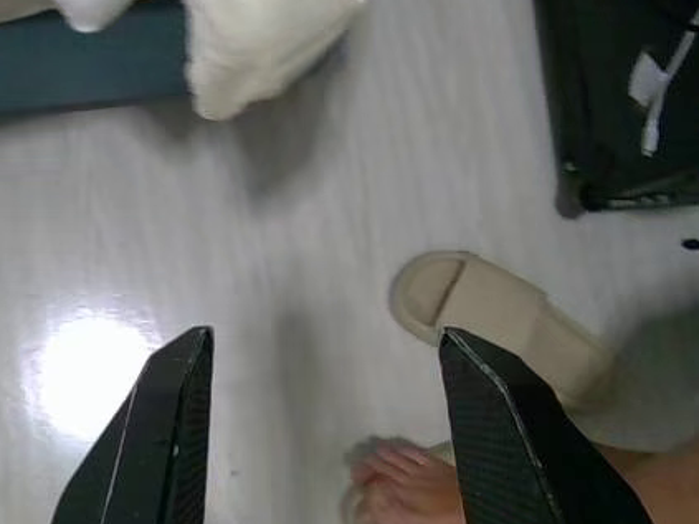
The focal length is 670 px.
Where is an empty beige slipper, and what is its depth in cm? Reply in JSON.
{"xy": [494, 319], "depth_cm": 71.5}
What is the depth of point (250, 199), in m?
0.742
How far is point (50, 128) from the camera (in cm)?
72.8
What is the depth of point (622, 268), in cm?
79.8
